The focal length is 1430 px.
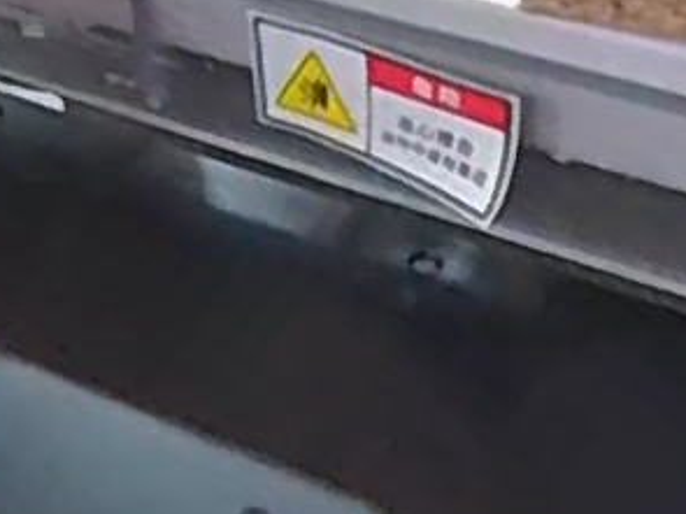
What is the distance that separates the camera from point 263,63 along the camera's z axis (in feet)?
1.663

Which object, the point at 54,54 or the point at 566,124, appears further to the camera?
the point at 54,54

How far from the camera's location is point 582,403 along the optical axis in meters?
0.503

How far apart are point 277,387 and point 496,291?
92 mm

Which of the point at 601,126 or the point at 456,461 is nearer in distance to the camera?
the point at 601,126

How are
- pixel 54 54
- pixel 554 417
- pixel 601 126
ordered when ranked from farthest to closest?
pixel 54 54, pixel 554 417, pixel 601 126

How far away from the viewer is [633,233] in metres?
0.475

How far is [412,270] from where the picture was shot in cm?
53.5

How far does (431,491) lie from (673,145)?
5.92 inches

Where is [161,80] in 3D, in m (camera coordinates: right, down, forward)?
(-0.071, -0.069, 0.552)

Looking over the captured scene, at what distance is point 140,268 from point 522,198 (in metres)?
0.170

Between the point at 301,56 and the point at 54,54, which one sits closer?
the point at 301,56

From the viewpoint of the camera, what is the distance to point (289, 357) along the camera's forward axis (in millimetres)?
550

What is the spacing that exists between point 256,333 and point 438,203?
0.101 meters

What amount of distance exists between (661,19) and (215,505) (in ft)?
0.663

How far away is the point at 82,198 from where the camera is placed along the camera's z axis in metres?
0.578

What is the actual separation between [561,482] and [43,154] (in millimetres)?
242

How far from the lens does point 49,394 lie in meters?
0.498

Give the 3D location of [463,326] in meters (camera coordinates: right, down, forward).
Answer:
(0.043, 0.025, 0.526)

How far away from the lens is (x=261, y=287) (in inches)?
22.02

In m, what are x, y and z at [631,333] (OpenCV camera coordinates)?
(0.096, 0.025, 0.499)

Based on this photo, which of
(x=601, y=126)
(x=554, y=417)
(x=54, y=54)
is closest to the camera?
(x=601, y=126)

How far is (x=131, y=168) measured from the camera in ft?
1.888
